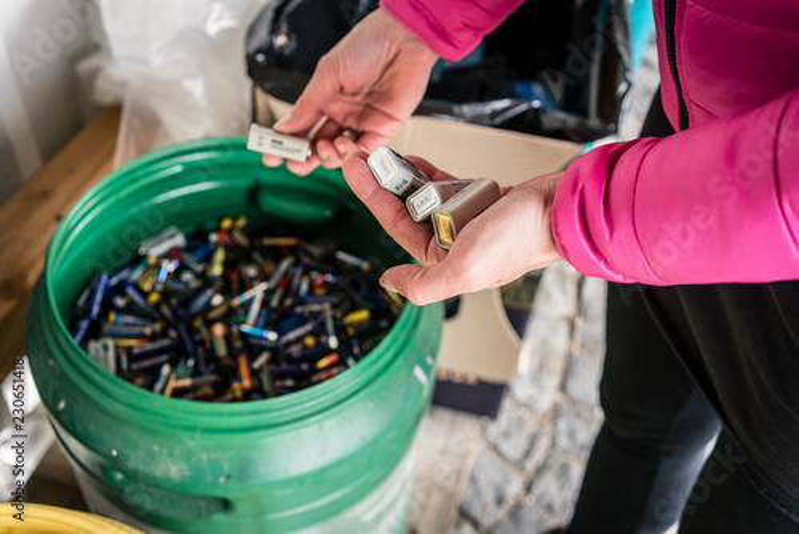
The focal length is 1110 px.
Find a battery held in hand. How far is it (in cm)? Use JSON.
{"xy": [462, 210], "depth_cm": 92.2}
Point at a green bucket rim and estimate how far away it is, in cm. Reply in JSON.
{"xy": [187, 406], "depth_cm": 99.8}
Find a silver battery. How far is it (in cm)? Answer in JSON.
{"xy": [432, 197], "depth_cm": 94.2}
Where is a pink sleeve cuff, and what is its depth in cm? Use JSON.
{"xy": [603, 215], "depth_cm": 81.9}
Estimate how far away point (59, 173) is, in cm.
146.3
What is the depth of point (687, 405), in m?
1.075
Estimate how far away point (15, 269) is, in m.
1.328
